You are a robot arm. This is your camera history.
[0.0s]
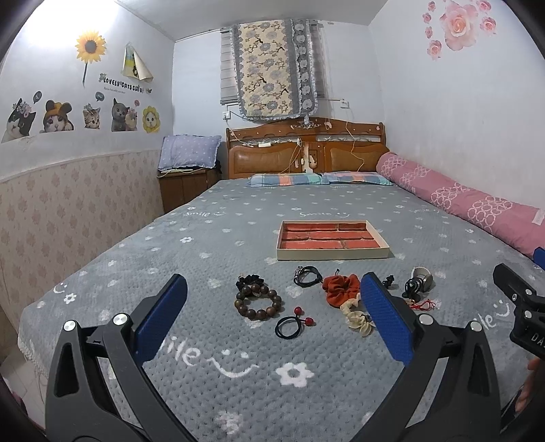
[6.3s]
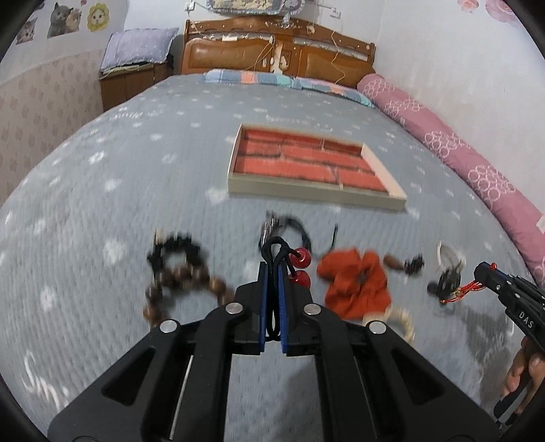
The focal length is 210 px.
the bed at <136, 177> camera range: 32.1 cm
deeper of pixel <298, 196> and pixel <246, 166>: pixel <246, 166>
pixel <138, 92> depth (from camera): 124.6 cm
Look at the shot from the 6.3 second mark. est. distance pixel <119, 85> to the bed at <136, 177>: 171.0 cm
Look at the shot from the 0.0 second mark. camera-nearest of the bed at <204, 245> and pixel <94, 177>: the bed at <204, 245>
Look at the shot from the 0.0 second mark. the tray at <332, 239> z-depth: 69.3 cm
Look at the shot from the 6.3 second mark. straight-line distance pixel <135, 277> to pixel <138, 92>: 179.7 cm
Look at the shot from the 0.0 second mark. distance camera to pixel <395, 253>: 56.6 cm
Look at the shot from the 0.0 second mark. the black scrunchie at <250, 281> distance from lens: 48.0 cm
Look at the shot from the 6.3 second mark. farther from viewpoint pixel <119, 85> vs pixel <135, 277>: pixel <119, 85>
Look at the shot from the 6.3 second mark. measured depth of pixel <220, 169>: 37.6 cm
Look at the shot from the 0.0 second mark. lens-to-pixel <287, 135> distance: 219.4 cm
